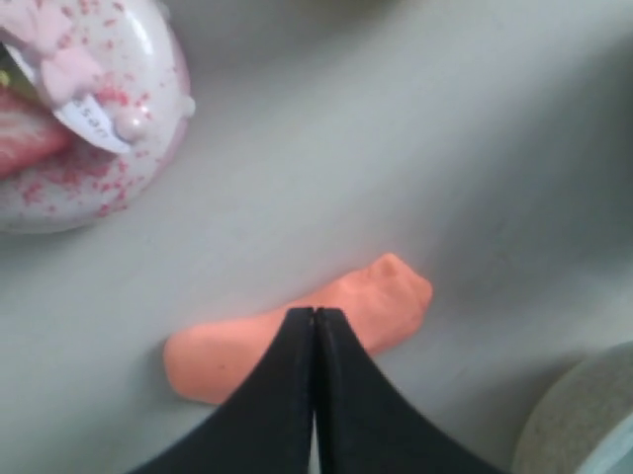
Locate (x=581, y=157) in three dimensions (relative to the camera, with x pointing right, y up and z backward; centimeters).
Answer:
(8.7, 1.9, -16.1)

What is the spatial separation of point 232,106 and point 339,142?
0.034 metres

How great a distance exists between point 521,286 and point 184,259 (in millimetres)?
113

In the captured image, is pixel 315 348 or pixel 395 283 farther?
pixel 395 283

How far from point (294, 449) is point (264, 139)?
103 mm

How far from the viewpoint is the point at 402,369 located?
168 mm

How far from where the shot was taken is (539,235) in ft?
0.541

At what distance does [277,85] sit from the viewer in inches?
5.79

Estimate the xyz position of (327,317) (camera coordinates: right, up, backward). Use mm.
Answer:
(3, -23, -109)

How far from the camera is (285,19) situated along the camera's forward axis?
0.473ft

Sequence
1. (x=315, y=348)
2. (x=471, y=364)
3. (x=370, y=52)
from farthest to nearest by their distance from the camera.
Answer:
(x=471, y=364) > (x=370, y=52) > (x=315, y=348)

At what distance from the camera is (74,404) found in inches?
6.23

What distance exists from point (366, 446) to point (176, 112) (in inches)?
3.32

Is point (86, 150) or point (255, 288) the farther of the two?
point (255, 288)

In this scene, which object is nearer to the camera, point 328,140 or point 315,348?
point 315,348

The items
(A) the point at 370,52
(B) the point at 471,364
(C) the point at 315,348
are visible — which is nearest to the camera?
(C) the point at 315,348

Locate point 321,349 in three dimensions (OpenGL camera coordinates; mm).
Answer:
(1, -26, -95)

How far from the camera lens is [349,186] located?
0.508ft

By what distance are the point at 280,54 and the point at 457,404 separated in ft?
0.435

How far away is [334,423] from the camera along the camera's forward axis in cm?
7.1

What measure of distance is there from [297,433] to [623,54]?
0.158 m

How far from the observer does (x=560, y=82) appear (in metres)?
0.156

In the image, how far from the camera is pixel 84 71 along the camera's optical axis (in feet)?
0.320
